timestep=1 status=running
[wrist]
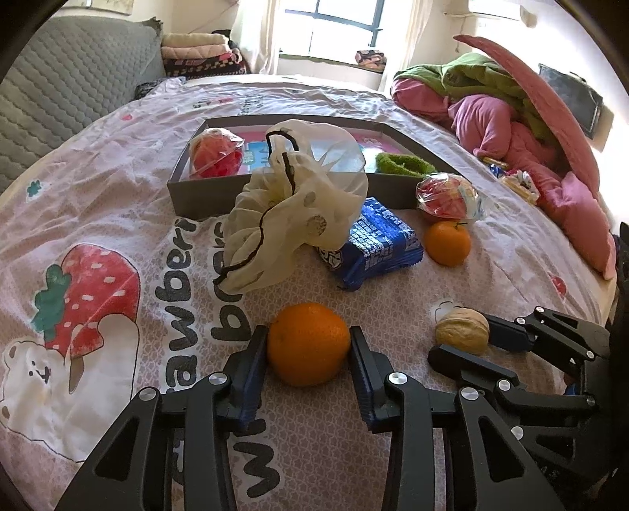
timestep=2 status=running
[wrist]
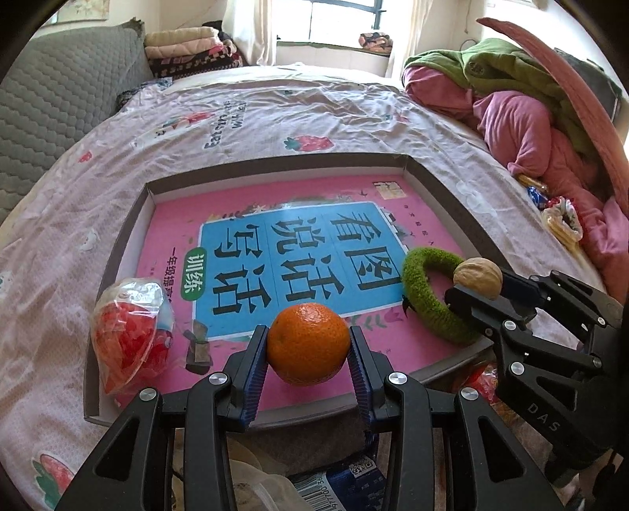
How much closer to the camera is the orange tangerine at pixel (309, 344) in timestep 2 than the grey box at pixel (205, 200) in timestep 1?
0.069 m.

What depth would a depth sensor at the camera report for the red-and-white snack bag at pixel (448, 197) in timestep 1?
About 0.166 m.

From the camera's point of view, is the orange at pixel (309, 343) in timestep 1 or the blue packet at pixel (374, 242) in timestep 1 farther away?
The blue packet.

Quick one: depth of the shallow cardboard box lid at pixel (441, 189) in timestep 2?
About 0.218 m.

